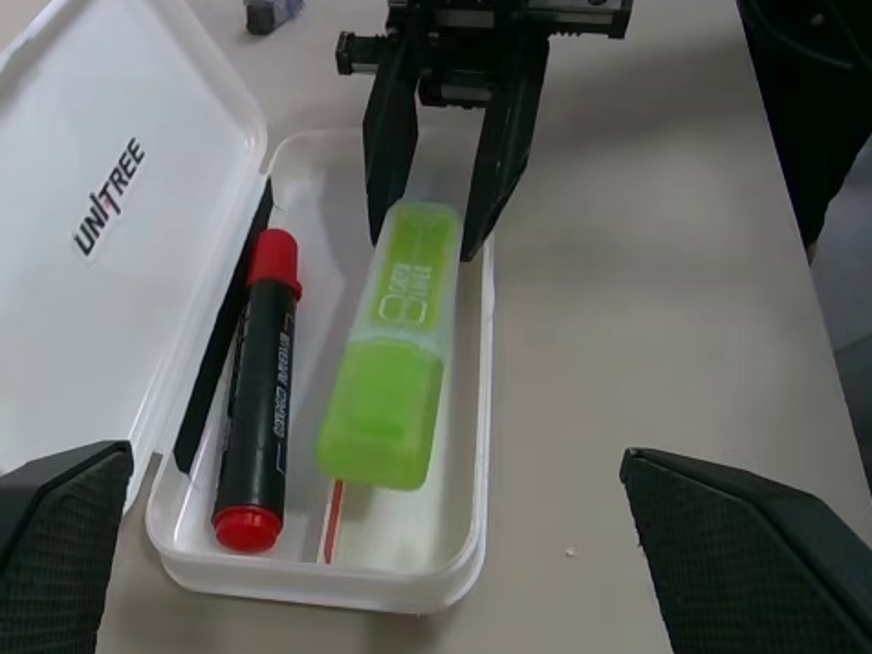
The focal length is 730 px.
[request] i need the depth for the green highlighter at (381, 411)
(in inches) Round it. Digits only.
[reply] 7
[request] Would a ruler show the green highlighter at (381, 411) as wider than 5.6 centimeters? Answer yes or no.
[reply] no
